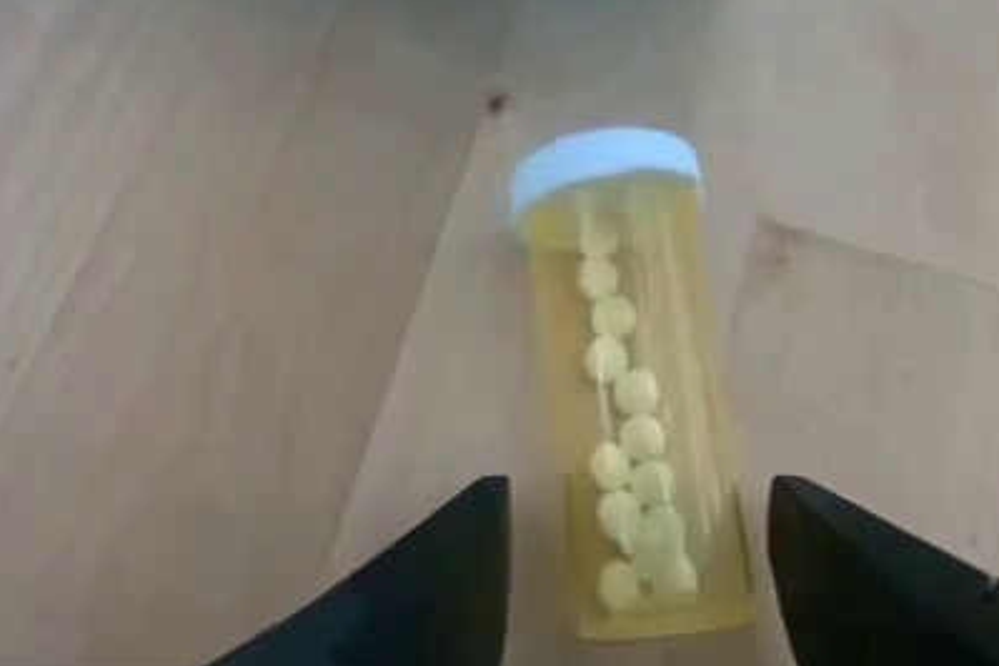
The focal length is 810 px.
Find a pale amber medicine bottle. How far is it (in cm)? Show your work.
Pixel: (609, 184)
Opposite edges: (598, 132), (660, 634)
Size in pixels = √((660 − 598)² + (634 − 132)²) = 506 px
Physical size ≈ 6.6 cm
Distance = focal length × physical size / size in pixels = 810 × 6.6 / 506 = 10.6 cm
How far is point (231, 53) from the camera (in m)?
0.126
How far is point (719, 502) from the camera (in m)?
0.112
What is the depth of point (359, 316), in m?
0.116
